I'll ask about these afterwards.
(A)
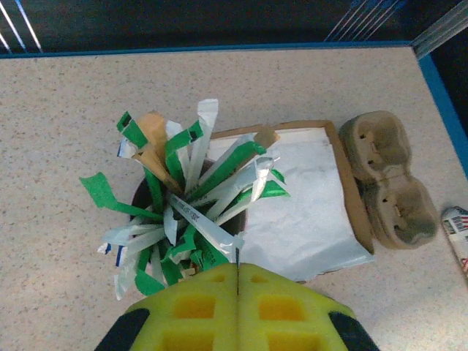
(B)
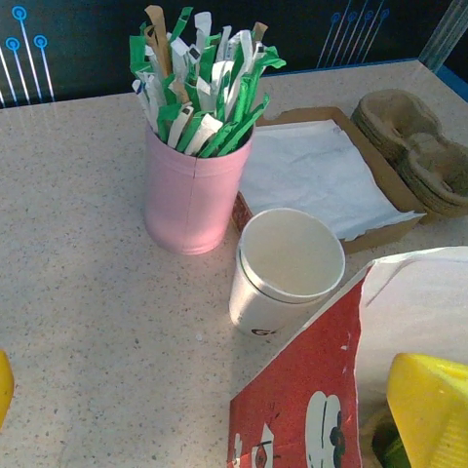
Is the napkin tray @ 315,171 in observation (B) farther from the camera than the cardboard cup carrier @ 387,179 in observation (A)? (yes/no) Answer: Yes
